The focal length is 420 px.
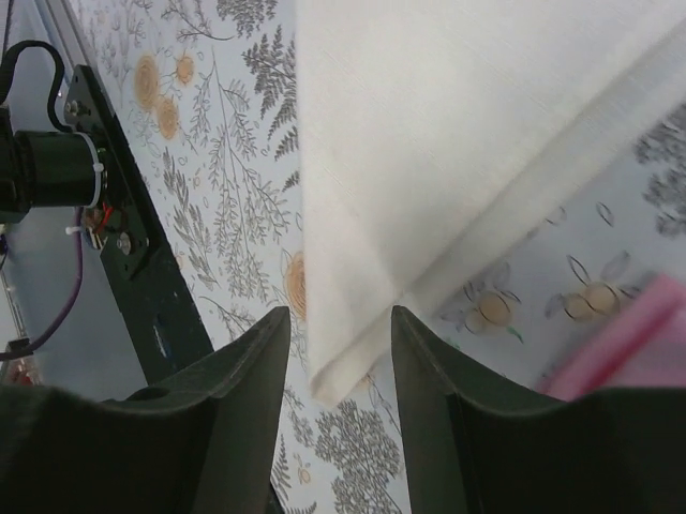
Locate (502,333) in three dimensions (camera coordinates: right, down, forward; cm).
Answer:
(6.1, 2.8, 16.1)

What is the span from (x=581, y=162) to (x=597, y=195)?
0.012m

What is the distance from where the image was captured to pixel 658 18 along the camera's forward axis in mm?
119

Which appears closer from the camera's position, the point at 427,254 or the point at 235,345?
the point at 235,345

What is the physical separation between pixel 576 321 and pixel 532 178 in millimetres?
52

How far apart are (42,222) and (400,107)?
54.8 centimetres

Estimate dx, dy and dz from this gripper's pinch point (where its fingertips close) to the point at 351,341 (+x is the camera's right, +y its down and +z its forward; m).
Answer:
(0.005, 0.019, 0.051)

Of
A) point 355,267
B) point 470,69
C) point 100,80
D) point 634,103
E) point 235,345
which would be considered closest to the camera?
point 235,345

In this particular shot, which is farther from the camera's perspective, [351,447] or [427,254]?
[351,447]

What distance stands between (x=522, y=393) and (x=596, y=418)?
0.044 m

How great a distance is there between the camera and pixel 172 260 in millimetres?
327

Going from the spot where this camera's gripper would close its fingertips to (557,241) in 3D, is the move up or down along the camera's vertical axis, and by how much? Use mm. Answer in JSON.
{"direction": "up", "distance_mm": 26}

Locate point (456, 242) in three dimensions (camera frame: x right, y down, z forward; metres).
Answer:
(0.045, -0.008, 0.168)

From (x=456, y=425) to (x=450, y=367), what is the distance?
2.9cm

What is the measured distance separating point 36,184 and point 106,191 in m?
0.051

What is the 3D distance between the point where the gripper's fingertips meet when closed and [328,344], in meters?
0.062

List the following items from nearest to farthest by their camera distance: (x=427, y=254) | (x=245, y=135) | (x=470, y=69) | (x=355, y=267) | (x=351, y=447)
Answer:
(x=470, y=69) < (x=427, y=254) < (x=355, y=267) < (x=351, y=447) < (x=245, y=135)

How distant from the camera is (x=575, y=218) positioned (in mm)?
139

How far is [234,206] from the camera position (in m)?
0.261

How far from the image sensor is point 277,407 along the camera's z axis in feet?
0.394

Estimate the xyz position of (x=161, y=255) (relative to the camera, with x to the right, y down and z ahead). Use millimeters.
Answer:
(-147, -5, 339)

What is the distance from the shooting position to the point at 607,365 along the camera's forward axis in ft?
0.408

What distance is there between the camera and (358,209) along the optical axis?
0.197 m

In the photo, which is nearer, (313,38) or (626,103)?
(626,103)

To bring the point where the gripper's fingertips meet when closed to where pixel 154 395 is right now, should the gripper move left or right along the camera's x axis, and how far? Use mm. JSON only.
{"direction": "left", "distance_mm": 31}

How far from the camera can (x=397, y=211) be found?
184 mm

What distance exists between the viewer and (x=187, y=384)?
7.9cm
